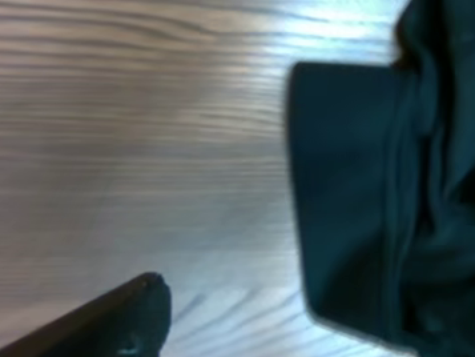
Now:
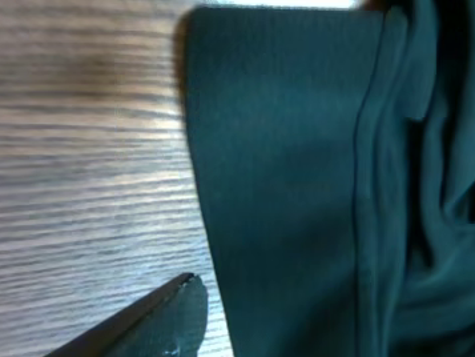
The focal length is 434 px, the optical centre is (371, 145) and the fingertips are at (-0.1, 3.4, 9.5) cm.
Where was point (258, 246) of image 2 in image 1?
[321, 207]
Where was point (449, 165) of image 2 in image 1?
[445, 165]
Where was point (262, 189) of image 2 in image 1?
[326, 172]
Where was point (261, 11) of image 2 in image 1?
[332, 65]
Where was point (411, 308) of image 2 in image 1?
[418, 260]
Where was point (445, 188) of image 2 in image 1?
[443, 180]
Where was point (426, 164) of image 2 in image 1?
[431, 163]
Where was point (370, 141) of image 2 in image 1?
[395, 147]
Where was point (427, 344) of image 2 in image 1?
[427, 286]
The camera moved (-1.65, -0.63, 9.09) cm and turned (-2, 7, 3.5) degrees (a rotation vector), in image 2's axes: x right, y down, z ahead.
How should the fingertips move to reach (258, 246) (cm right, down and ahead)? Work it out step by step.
Same point in image 1: (321, 207)
Lens distortion: small
Corrected for the turn = (321, 207) rotated by (2, -7, -3.5) degrees = (270, 197)
Parallax in y = 197 - 246 = -49 px
Pixels from centre = 197 - 145 = 52 px
Depth = (focal length * move down - pixels from centre * move ahead) / parallax = (434 * (-0.63) - 52 * 9.09) / (-49) = (-273.42 - 472.68) / (-49) = -746.1 / (-49) = 15.2 cm
Right of the camera = (x - centre x) * depth / focal length = (258 - 371) * 15.2 / 434 = -4.0 cm
Down from the camera = (y - centre y) * depth / focal length = (246 - 145) * 15.2 / 434 = 3.5 cm
From the fingertips = (right, down, depth) - fingertips = (-4.0, 3.5, 15.2) - (-0.1, 3.4, 9.5) = (-3.9, 0.1, 5.7) cm
Between the fingers? no
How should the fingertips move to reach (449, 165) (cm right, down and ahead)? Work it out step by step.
Same point in image 1: (445, 165)
Lens distortion: small
Corrected for the turn = (445, 165) rotated by (2, -7, -3.5) degrees = (392, 147)
Parallax in x = 392 - 449 = -57 px
Pixels from centre = 392 - 371 = 21 px
Depth = (focal length * move right - pixels from centre * move ahead) / parallax = (434 * (-1.65) - 21 * 9.09) / (-57) = (-716.1 - 190.89) / (-57) = -906.99 / (-57) = 15.9 cm
Right of the camera = (x - centre x) * depth / focal length = (449 - 371) * 15.9 / 434 = 2.9 cm
Down from the camera = (y - centre y) * depth / focal length = (165 - 145) * 15.9 / 434 = 0.7 cm
From the fingertips = (right, down, depth) - fingertips = (2.9, 0.7, 15.9) - (-0.1, 3.4, 9.5) = (3.0, -2.7, 6.4) cm
Between the fingers? no
